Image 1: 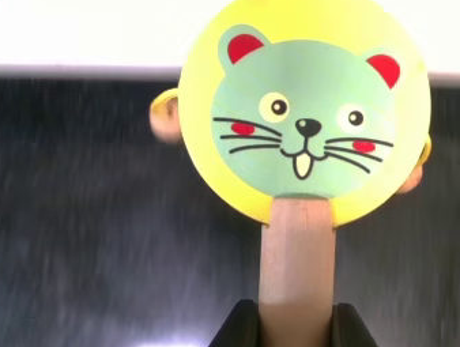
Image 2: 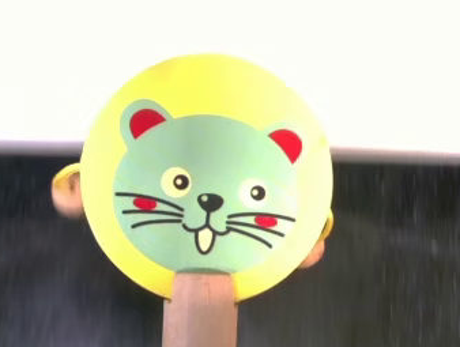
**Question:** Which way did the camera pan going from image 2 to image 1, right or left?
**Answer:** left

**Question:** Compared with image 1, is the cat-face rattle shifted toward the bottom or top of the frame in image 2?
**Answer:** bottom

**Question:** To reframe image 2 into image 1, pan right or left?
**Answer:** left

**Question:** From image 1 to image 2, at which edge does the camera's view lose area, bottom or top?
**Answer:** bottom

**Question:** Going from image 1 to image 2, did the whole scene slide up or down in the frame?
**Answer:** down

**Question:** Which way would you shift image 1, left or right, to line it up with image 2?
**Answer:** left

